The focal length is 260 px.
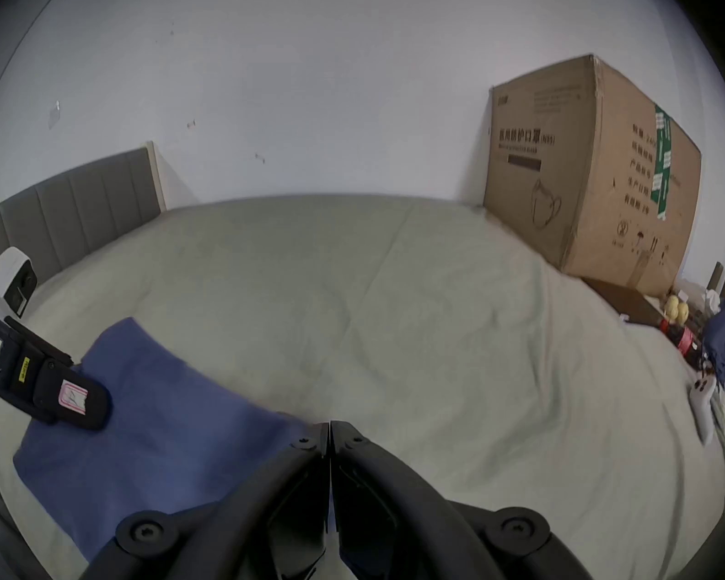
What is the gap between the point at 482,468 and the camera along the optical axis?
16.1cm

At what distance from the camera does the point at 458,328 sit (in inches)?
11.99

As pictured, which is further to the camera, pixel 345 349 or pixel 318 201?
pixel 318 201

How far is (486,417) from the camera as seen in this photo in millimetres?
201

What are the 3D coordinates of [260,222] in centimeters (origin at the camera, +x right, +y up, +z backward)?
(-27.8, 19.2, -66.8)

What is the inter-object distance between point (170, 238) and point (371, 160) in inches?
30.21

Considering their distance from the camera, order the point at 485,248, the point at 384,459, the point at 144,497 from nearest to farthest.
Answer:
1. the point at 384,459
2. the point at 144,497
3. the point at 485,248

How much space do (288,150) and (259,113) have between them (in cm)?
21.5

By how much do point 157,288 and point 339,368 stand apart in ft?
1.210

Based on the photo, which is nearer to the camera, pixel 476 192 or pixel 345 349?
pixel 345 349

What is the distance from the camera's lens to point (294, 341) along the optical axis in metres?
0.276

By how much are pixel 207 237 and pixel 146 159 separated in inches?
33.62

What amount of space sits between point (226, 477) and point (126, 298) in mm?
404

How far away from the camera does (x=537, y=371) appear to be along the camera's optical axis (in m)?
0.245

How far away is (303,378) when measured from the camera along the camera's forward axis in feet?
0.764

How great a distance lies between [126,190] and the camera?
30.16 inches

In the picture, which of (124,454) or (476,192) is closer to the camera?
(124,454)

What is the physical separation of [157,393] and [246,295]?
192mm

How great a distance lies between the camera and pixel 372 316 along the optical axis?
32.0 cm

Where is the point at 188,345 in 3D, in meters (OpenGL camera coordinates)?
(-0.206, -0.063, -0.257)

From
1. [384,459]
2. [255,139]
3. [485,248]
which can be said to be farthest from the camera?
[255,139]

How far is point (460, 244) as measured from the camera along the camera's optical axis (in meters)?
0.553

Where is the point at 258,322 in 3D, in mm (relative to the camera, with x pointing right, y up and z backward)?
(-127, -39, -300)
